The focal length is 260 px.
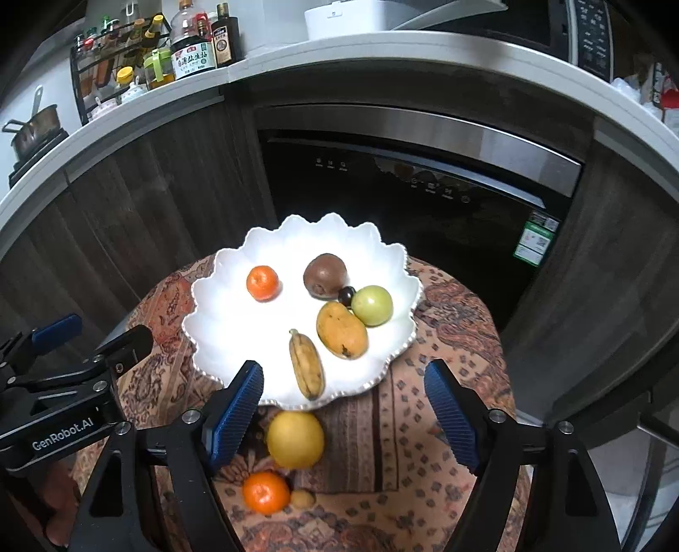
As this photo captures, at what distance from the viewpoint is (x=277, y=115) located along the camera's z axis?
1.358 ft

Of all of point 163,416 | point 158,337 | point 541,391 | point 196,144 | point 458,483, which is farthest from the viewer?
point 541,391

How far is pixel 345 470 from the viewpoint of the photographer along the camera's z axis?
21.9 cm

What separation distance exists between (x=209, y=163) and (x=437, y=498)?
26.63 inches

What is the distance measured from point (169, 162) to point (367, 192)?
1.306ft

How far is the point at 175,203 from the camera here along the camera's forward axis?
0.444 meters

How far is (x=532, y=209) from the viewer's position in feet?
0.891

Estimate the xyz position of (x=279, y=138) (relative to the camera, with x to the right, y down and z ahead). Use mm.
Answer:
(-132, -321, 467)

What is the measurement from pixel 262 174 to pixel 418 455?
24.77 inches

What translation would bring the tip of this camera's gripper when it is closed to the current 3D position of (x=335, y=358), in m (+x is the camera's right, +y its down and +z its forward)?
(-0.010, 0.040, 0.170)

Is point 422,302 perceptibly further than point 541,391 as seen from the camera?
No

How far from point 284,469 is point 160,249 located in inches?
19.28

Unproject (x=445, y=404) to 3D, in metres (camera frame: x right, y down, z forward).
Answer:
(0.040, 0.043, 0.089)

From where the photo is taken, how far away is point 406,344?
9.40 inches

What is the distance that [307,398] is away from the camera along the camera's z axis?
0.235 metres

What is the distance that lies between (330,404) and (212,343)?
15.8 centimetres

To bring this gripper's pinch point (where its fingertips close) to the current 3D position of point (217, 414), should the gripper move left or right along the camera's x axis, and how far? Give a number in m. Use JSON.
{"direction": "left", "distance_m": 0.043}

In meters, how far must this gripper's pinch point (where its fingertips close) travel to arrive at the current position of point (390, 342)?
0.159

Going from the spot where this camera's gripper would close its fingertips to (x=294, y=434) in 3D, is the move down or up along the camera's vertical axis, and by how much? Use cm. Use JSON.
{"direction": "down", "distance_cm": 8.9}

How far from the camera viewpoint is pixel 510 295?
38.7 centimetres

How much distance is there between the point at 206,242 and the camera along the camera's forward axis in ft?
1.821

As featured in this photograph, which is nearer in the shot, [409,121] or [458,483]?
[458,483]

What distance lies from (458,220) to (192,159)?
1.712 feet

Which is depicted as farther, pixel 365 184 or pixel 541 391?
pixel 541 391

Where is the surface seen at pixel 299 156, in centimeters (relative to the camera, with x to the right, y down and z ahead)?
(-8.6, -26.8, 46.5)

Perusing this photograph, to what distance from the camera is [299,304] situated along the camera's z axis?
35.7cm

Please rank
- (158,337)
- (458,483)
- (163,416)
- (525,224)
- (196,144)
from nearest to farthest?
(458,483) → (163,416) → (525,224) → (158,337) → (196,144)
